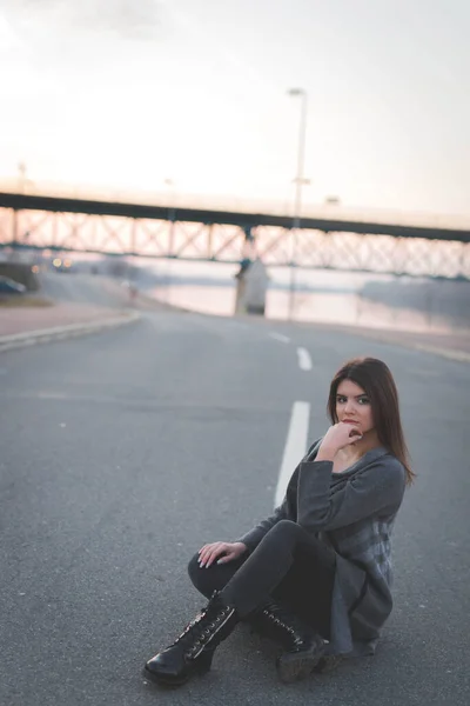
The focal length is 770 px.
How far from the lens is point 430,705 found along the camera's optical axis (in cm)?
290

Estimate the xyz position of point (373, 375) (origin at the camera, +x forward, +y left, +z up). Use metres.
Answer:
(3.19, -0.57, -0.09)

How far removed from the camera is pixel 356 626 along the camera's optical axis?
10.4ft

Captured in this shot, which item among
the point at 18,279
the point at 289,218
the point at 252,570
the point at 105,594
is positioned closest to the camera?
the point at 252,570

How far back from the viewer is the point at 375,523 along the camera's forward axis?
3242mm

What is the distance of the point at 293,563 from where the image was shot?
3.19 meters

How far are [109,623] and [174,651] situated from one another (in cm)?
59

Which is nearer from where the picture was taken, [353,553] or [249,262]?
[353,553]

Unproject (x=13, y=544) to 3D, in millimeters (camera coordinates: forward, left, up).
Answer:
(4414, 1264, -1090)

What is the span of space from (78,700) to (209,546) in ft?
3.02

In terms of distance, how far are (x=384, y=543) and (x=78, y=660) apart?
4.41 ft

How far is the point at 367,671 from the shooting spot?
3176 mm

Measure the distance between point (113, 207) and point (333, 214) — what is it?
57.1ft

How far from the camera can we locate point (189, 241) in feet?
213

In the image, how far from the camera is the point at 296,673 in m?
3.01

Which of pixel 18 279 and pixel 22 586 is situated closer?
pixel 22 586

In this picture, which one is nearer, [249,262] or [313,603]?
[313,603]

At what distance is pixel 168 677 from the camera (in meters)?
2.89

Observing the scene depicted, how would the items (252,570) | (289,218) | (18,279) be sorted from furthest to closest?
(18,279) > (289,218) > (252,570)

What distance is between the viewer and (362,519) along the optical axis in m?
3.23

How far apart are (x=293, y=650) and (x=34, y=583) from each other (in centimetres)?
144

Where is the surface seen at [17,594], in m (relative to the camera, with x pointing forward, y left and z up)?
(3.67, 1.03, -1.15)

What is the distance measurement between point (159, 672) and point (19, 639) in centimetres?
68
